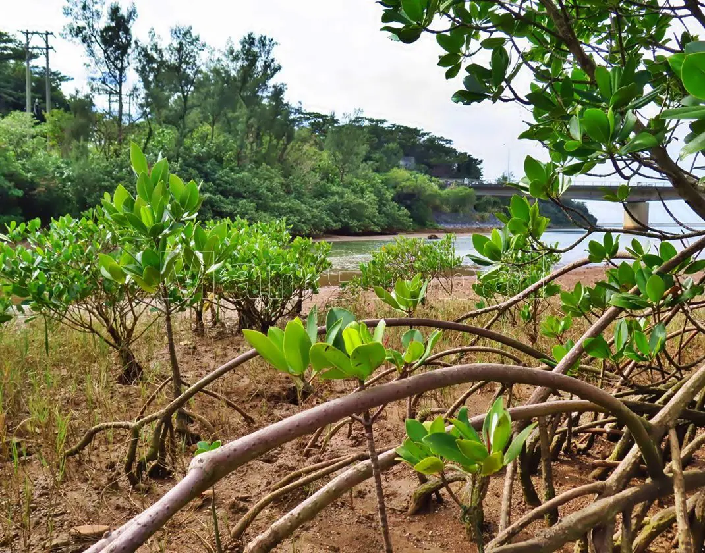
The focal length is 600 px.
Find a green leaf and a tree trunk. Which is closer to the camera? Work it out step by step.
Green leaf: pixel (296, 347), depth ≈ 95.5 cm
Tree trunk: pixel (174, 363), depth ≈ 198.4 cm
Depths: 95.5 < 198.4
Closer: green leaf
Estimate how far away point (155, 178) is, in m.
1.87
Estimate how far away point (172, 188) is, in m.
1.89
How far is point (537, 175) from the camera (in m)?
1.55
